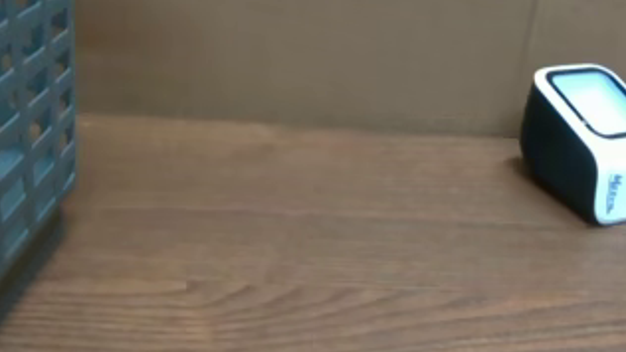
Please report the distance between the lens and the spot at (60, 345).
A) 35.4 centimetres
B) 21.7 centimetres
A)
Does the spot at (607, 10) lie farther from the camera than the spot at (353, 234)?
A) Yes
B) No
A)
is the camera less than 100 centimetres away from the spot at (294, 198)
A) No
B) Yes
B)
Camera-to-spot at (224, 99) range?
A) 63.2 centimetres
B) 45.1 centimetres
A)
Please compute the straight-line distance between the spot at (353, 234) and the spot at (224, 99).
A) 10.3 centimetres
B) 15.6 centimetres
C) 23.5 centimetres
C)
